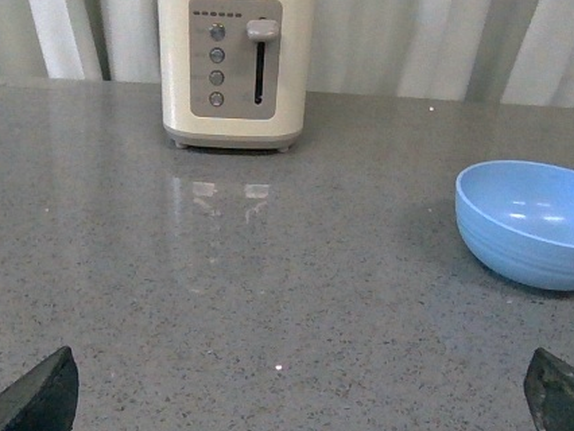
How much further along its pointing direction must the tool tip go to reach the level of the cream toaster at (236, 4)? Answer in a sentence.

To be level with the cream toaster at (236, 4), the gripper must still advance 444 mm.

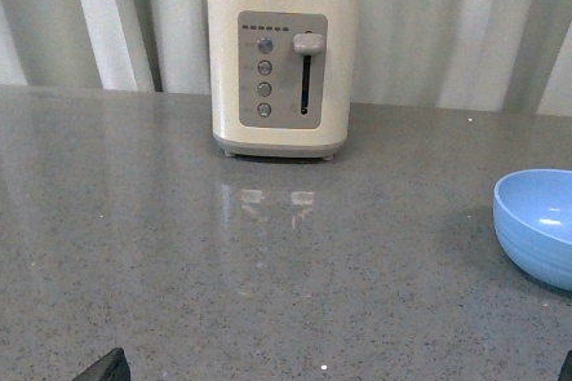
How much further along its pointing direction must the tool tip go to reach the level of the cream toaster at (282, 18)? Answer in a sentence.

To be level with the cream toaster at (282, 18), the gripper must still advance 444 mm.

